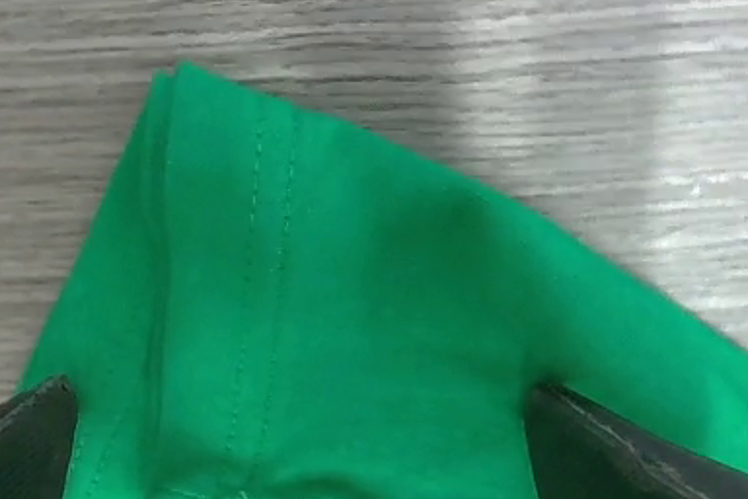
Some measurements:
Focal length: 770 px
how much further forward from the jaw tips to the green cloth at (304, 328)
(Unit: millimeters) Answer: Approximately 8 millimeters.
